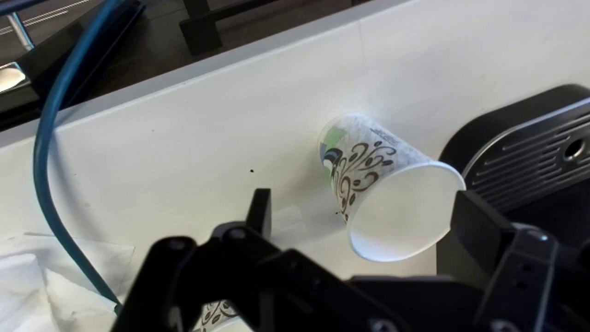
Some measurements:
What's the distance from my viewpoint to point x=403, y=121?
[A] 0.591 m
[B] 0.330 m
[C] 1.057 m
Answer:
[B] 0.330 m
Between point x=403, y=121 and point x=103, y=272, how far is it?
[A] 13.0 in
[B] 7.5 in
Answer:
[A] 13.0 in
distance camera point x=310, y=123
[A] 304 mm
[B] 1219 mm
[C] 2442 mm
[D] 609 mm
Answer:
[A] 304 mm
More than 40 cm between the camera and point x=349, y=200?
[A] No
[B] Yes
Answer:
[A] No
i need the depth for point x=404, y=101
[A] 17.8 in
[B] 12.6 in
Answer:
[B] 12.6 in
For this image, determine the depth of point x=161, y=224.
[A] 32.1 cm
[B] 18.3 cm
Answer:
[A] 32.1 cm
